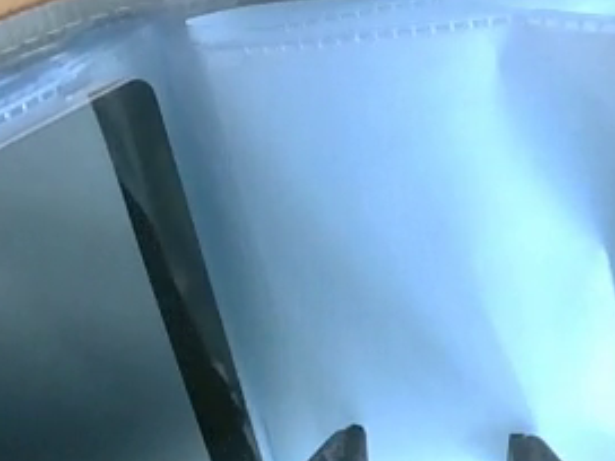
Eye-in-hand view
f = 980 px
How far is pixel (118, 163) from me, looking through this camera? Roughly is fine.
Approx. 12 cm

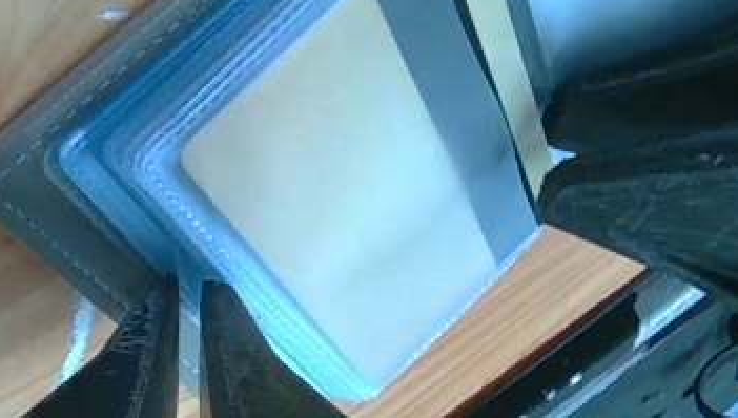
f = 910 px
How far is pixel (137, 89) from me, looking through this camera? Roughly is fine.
Approx. 12 cm

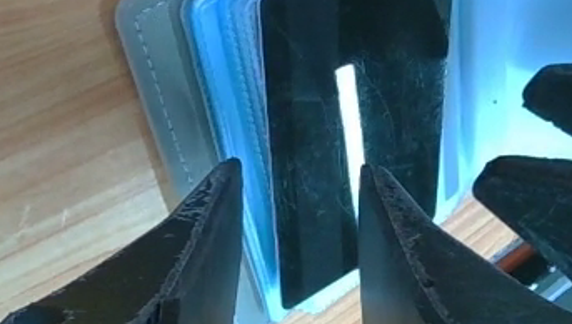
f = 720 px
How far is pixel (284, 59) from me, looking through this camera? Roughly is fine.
Approx. 14 cm

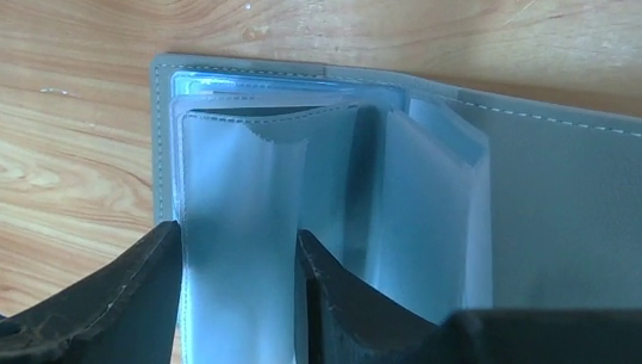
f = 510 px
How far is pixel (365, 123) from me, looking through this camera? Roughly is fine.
Approx. 14 cm

